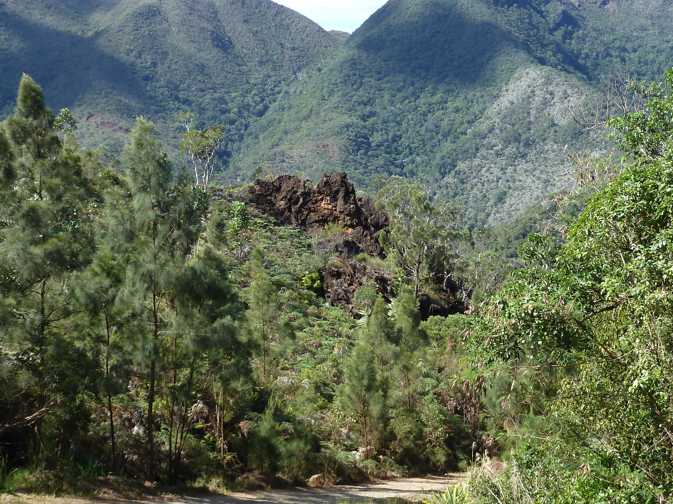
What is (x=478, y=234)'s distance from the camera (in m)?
61.0

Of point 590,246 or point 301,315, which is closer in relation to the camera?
point 590,246

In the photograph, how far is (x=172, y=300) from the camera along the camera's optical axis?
55.4 feet

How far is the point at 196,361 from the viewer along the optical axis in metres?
16.7

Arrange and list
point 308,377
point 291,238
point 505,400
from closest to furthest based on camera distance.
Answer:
point 505,400 → point 308,377 → point 291,238

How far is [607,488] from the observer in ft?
28.6

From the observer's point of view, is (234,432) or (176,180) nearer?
(176,180)

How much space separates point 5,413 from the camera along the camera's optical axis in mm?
13975

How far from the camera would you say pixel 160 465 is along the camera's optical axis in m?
17.0

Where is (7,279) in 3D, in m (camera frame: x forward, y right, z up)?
(13.49, -6.56, -0.56)

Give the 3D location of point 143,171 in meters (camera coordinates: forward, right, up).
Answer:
(15.97, -4.57, 1.91)

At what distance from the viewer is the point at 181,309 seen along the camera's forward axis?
16.4 meters

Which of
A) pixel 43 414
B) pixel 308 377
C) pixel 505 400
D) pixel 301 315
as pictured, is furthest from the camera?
pixel 301 315

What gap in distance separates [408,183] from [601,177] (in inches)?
1673

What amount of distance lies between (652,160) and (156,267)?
10.8 meters

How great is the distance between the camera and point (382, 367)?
25.2 meters

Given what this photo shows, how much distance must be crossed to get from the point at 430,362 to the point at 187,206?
18.1 meters

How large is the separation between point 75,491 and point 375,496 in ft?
24.6

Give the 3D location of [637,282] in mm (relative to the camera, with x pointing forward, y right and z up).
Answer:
(8218, 3838, -387)

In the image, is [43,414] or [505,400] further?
[505,400]

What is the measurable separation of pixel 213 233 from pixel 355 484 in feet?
67.7

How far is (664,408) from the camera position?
28.6ft

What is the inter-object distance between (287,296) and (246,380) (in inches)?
834
